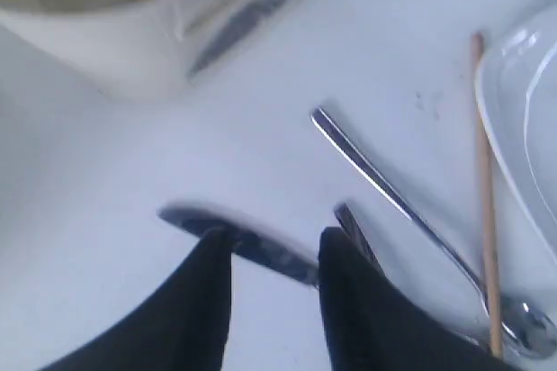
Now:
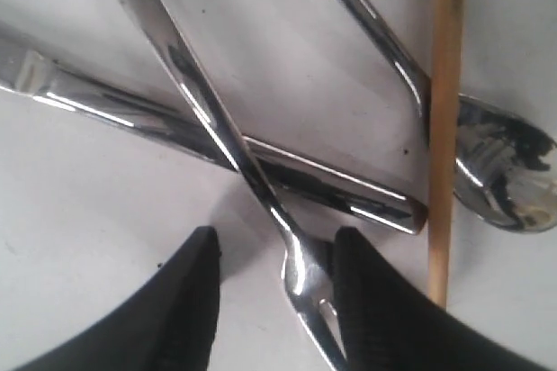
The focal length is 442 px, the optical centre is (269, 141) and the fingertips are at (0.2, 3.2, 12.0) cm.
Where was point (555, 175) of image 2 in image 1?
[548, 331]
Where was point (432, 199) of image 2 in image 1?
[492, 341]
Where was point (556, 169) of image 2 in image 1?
[548, 328]
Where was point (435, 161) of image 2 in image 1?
[493, 324]
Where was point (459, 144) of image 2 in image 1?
[503, 316]
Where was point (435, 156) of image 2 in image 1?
[492, 321]
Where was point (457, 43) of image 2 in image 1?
[497, 272]
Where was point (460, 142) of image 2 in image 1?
[503, 316]
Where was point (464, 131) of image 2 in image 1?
[505, 311]
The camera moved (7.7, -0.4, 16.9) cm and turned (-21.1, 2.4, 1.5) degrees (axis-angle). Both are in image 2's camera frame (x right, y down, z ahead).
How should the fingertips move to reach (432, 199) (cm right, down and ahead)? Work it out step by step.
In image 1: (492, 341)
Lens distortion: small, but the parallax is too slight for a reliable depth
Depth by eye ~ 12.1 cm
Right of the camera = (x - centre x) * depth / focal length = (432 - 269) * 12.1 / 442 = 4.5 cm
Down from the camera = (y - centre y) * depth / focal length = (199 - 141) * 12.1 / 442 = 1.6 cm
Offset = (right, down, depth) - fingertips = (4.5, 1.6, 12.1) - (0.2, 3.2, 12.0) = (4.3, -1.6, 0.1) cm
Between the fingers? maybe
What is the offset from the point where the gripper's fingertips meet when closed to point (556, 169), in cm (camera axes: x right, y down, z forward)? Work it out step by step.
In image 1: (548, 328)
Lens distortion: small
With the camera's turn undone = (548, 328) rotated by (21.1, -2.4, -1.5) degrees = (505, 147)
Parallax in x = 505 - 556 = -51 px
Pixels from centre = 505 - 269 = 236 px
Depth = (focal length * move right - pixels from centre * move ahead) / parallax = (442 * 7.7 - 236 * 16.9) / (-51) = (3403.4 - 3988.4) / (-51) = -585 / (-51) = 11.5 cm
Right of the camera = (x - centre x) * depth / focal length = (556 - 269) * 11.5 / 442 = 7.5 cm
Down from the camera = (y - centre y) * depth / focal length = (169 - 141) * 11.5 / 442 = 0.7 cm
Offset = (right, down, depth) - fingertips = (7.5, 0.7, 11.5) - (0.2, 3.2, 12.0) = (7.3, -2.5, -0.5) cm
Between the fingers? no
